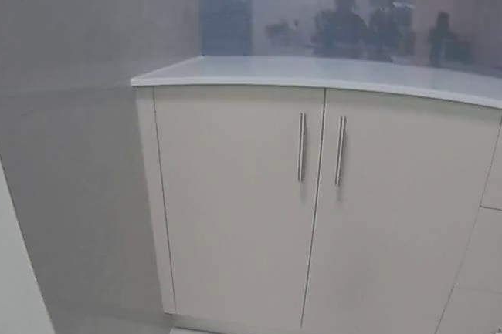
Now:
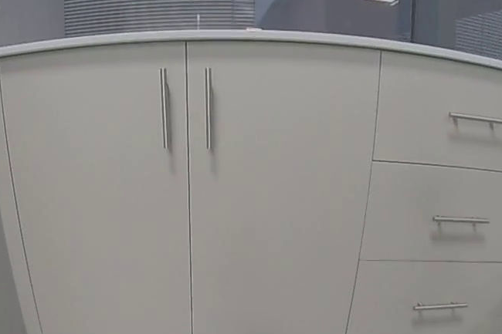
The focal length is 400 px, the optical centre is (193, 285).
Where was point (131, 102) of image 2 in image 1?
[272, 137]
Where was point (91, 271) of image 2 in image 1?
[223, 267]
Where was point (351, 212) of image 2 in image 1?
[452, 247]
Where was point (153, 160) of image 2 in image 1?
[287, 187]
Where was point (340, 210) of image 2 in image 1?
[444, 245]
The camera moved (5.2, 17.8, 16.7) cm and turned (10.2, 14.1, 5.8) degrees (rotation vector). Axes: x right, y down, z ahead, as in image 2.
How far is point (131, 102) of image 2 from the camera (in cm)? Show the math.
Match in image 1: (272, 137)
Lens distortion: too large to triangulate
Estimated depth ~ 72.0 cm
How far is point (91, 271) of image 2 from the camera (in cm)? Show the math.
Match in image 1: (223, 267)
Lens distortion: small
Corrected for the turn = (223, 267) rotated by (-10.2, -14.1, -5.8) degrees = (125, 341)
Shift in y = 341 - 271 = 70 px
Pixels from centre = 341 - 285 = 56 px
Depth = (focal length * move down - pixels from centre * move ahead) / shift = (400 * 17.8 - 56 * 16.7) / 70 = (7120 - 935.2) / 70 = 6184.8 / 70 = 88.4 cm
